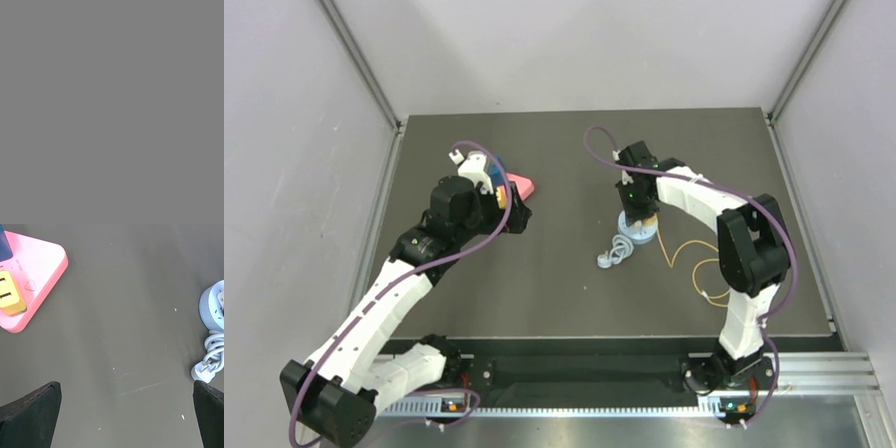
Q: Tell me the distance from the viewpoint to the yellow two-slot block at <5, 292>.
A: 261 millimetres.
Q: How far to the side of the end effector does the yellow two-slot block at <5, 292> lie?
A: Left 137 millimetres.
